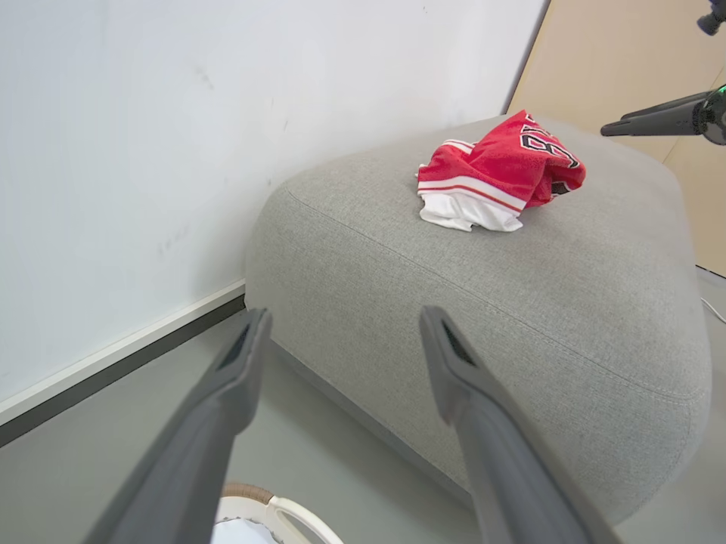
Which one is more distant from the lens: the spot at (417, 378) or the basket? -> The spot at (417, 378)
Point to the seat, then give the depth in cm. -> (533, 302), 37.3 cm
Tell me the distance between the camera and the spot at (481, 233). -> Around 43.2 cm
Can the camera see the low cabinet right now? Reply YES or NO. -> NO
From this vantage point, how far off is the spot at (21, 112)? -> Around 31.9 cm
